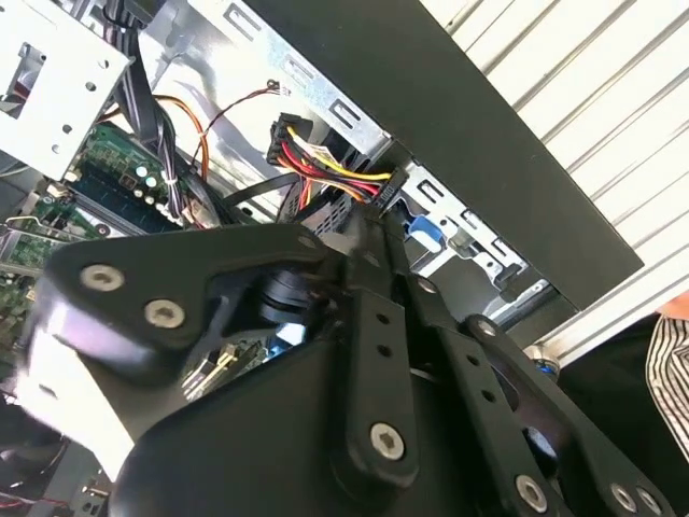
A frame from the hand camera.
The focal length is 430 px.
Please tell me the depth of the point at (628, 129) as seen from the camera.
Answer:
34.2 centimeters
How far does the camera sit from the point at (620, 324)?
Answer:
47.2 centimeters
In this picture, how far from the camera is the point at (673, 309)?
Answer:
51.5 centimeters
